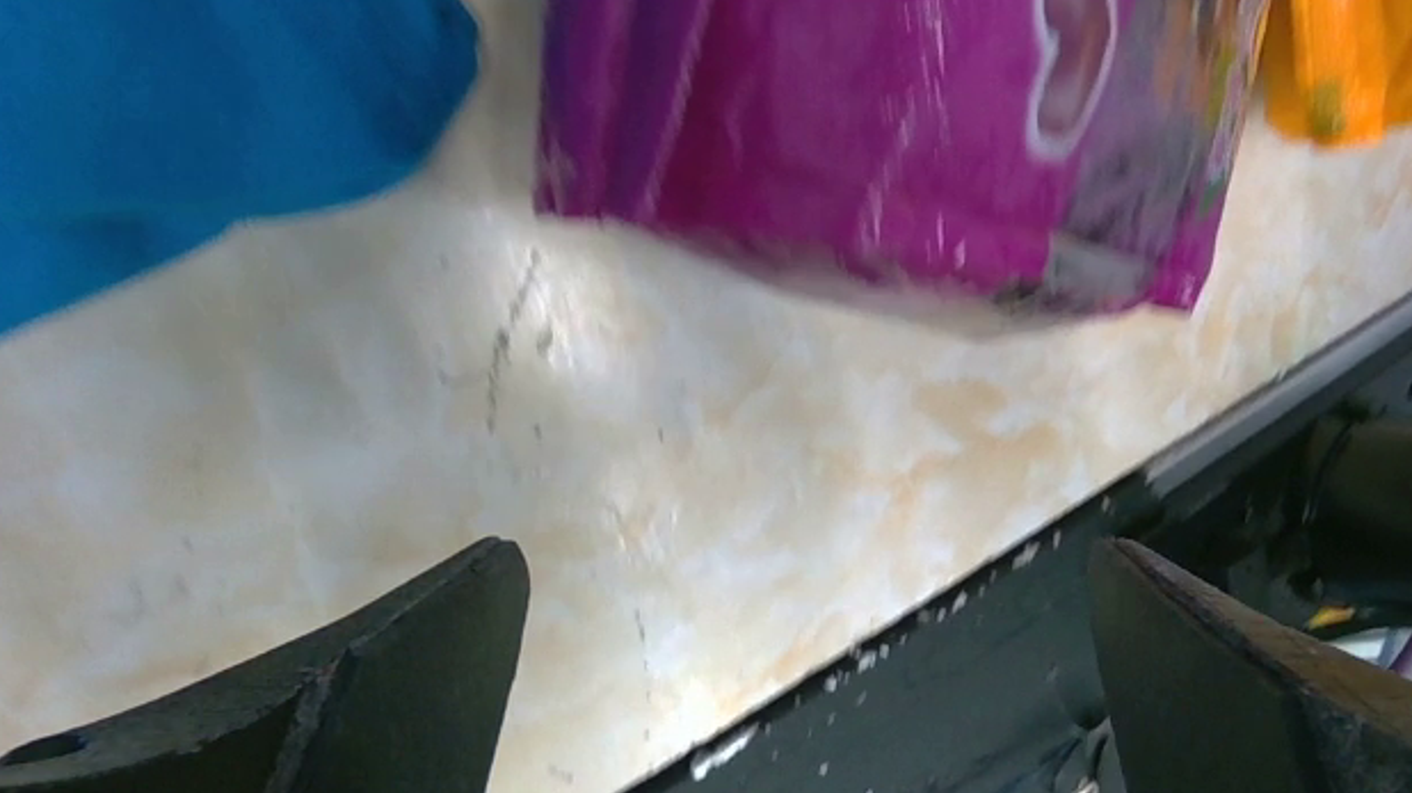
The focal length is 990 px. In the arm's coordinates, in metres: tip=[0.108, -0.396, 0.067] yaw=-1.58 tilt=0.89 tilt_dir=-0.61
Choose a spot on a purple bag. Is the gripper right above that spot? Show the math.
Purple bag: at (899, 87)
Where the gripper would land: (639, 497)
Offset right in the picture ≈ -0.003 m
Offset up in the picture ≈ 0.066 m
Picture right, in the arm's axes = (cos(yaw), sin(yaw)) = (cos(-1.58), sin(-1.58)) = (-0.009, -1.000)
Picture up, in the arm's axes = (-sin(yaw), cos(yaw)) = (1.000, -0.009)
Move = offset right × picture right + offset up × picture up = -0.003 × (-0.009, -1.000) + 0.066 × (1.000, -0.009) = (0.066, 0.002) m
New position = tip + move = (0.108, -0.396) + (0.066, 0.002) = (0.174, -0.394) m
Length of the move = √(0.066² + 0.002²) = 0.066 m
Lined up (within 0.02 m)? 0.066 ≥ 0.02, so no
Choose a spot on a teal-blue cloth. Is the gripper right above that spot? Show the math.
Teal-blue cloth: at (131, 69)
Where the gripper would land: (639, 497)
Offset right in the picture ≈ -0.079 m
Offset up in the picture ≈ 0.067 m
Picture right, in the arm's axes = (cos(yaw), sin(yaw)) = (cos(-1.58), sin(-1.58)) = (-0.009, -1.000)
Picture up, in the arm's axes = (-sin(yaw), cos(yaw)) = (1.000, -0.009)
Move = offset right × picture right + offset up × picture up = -0.079 × (-0.009, -1.000) + 0.067 × (1.000, -0.009) = (0.068, 0.078) m
New position = tip + move = (0.108, -0.396) + (0.068, 0.078) = (0.176, -0.318) m
Length of the move = √(0.068² + 0.078²) = 0.103 m
Lined up (within 0.02 m)? 0.103 ≥ 0.02, so no
